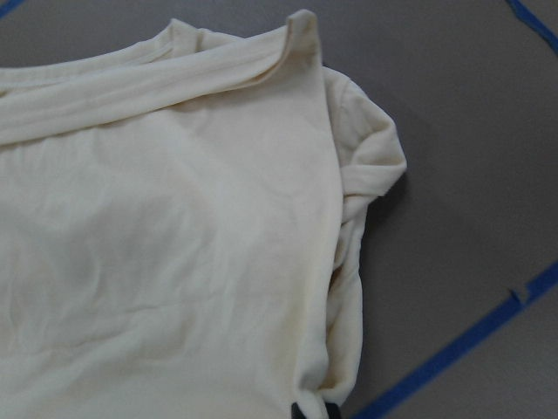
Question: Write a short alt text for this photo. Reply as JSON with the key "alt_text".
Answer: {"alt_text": "Folded cream-coloured fabric lying on a grey surface marked with blue strips"}

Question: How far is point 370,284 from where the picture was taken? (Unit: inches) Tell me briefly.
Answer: Its depth is about 9.8 inches.

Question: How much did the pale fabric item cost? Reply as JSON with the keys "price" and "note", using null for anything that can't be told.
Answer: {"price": null, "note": "The photo doesn't show what it cost."}

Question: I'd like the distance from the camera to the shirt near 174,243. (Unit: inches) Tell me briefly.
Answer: 9.9 inches, roughly.

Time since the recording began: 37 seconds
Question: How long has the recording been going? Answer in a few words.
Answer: 37 seconds

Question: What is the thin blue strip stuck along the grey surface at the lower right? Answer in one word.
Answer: Tape

